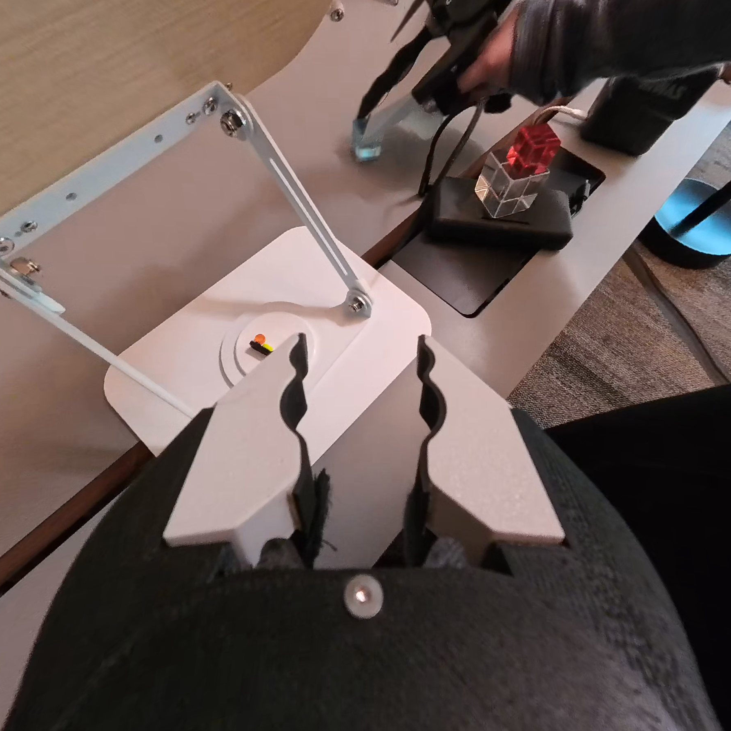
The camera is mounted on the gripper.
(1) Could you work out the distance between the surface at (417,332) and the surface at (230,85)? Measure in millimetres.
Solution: 197
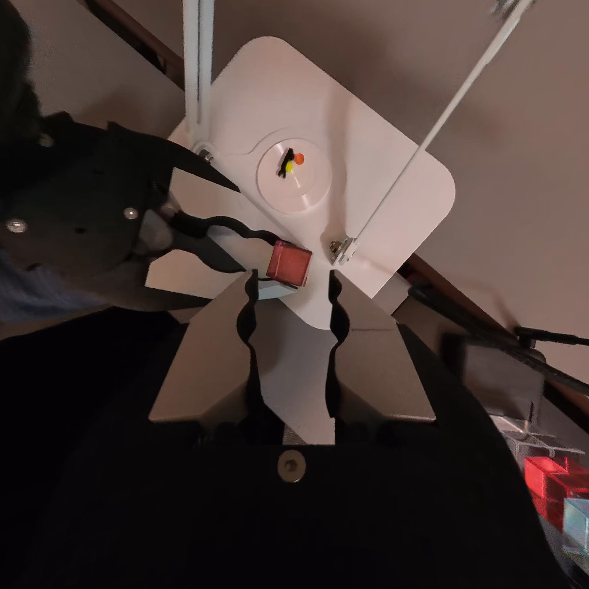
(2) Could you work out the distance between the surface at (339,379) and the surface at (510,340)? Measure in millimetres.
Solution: 200
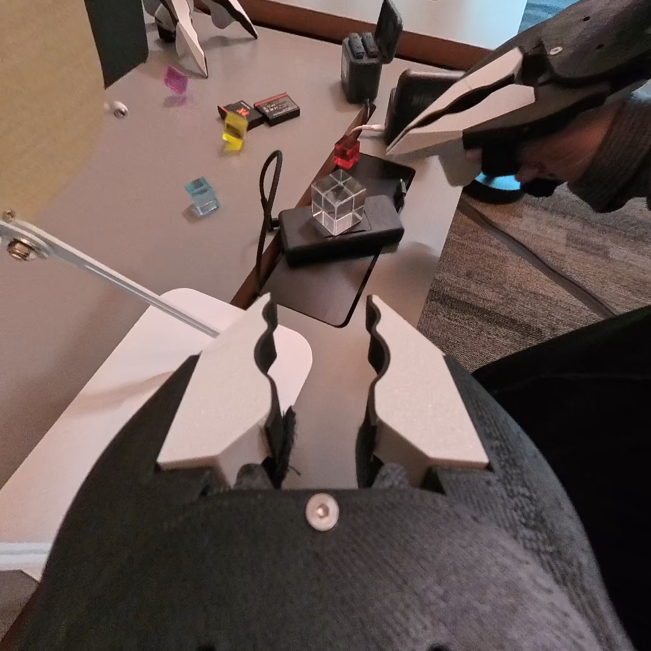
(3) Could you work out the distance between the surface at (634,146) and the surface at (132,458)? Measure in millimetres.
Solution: 316
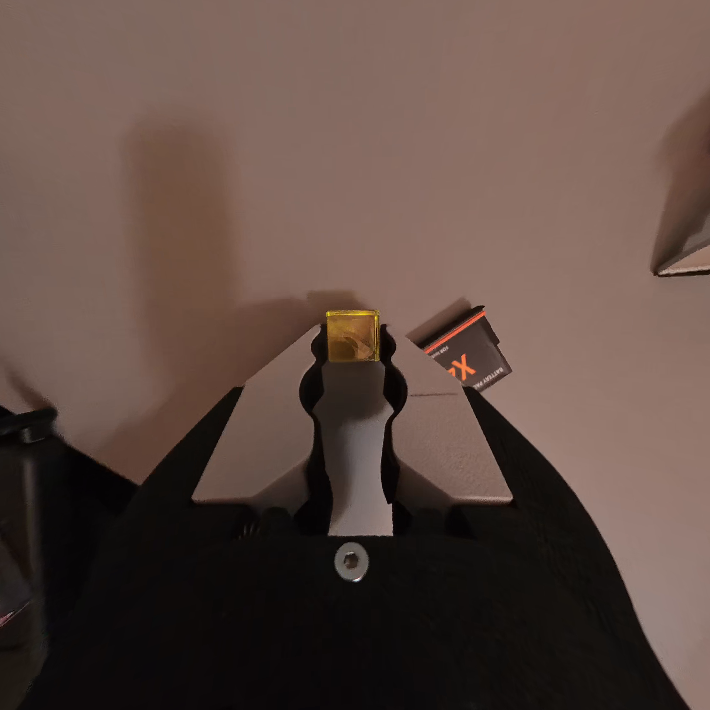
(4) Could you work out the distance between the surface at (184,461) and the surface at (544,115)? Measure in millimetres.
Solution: 243
